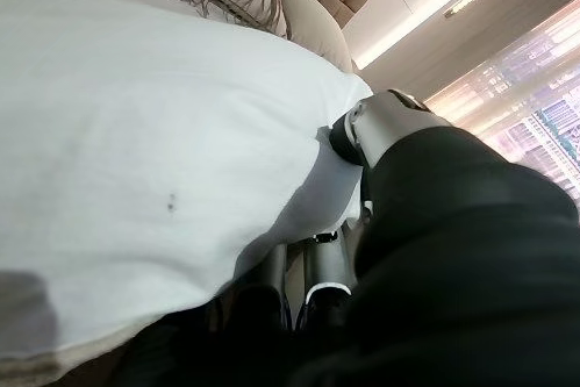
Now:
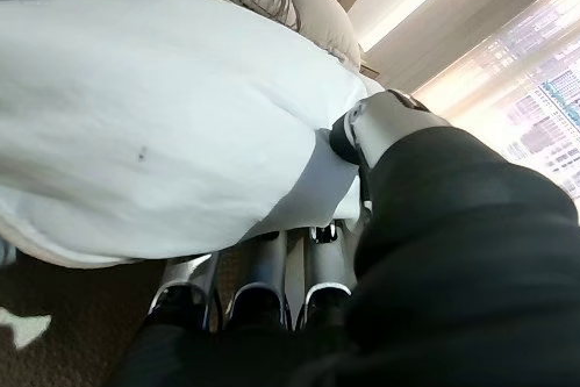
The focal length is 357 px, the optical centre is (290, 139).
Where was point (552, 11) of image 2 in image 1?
[548, 40]
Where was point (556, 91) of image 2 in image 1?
[549, 120]
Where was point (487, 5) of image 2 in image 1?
[483, 30]
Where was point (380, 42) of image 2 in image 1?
[375, 61]
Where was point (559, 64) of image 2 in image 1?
[553, 93]
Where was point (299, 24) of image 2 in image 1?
[289, 35]
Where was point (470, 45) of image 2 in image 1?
[464, 69]
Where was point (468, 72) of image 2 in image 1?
[462, 96]
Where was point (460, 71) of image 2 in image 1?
[454, 94]
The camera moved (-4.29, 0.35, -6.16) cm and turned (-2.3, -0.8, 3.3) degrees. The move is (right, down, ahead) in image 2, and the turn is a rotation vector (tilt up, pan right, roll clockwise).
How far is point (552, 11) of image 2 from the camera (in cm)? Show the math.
Same point in image 1: (548, 40)
Lens distortion: small
Corrected for the turn = (548, 40) rotated by (2.3, 0.8, -3.3) degrees = (552, 8)
Shift in y = 8 - 11 = -3 px, too small to triangulate
Depth by eye ~ 223.4 cm
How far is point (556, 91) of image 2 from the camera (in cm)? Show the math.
Same point in image 1: (549, 120)
Lens distortion: small
Corrected for the turn = (549, 120) rotated by (2.3, 0.8, -3.3) degrees = (556, 90)
Shift in y = 90 - 91 = -1 px, too small to triangulate
Depth by eye ~ 222.4 cm
